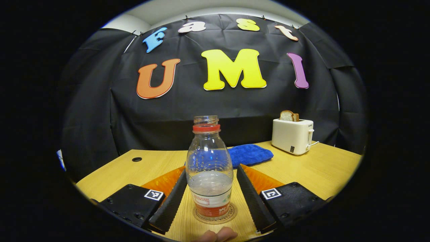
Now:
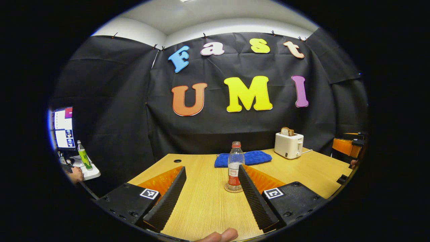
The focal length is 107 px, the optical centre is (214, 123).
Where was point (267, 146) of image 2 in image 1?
[262, 137]
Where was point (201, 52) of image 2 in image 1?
[179, 30]
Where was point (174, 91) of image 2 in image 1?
[141, 71]
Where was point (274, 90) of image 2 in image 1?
[267, 66]
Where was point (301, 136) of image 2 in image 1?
[311, 122]
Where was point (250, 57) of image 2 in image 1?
[235, 33]
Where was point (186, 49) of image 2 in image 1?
[163, 30]
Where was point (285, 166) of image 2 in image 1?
[292, 166]
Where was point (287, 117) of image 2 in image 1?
[286, 99]
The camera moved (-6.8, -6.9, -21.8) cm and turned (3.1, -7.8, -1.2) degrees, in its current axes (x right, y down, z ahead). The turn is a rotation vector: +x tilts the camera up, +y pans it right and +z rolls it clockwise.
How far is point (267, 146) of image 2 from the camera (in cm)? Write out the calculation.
Same point in image 1: (262, 137)
Lens distortion: too large to triangulate
Depth: about 72.4 cm
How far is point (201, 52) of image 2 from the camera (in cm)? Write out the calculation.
Same point in image 1: (179, 30)
Lens distortion: too large to triangulate
Depth: about 80.0 cm
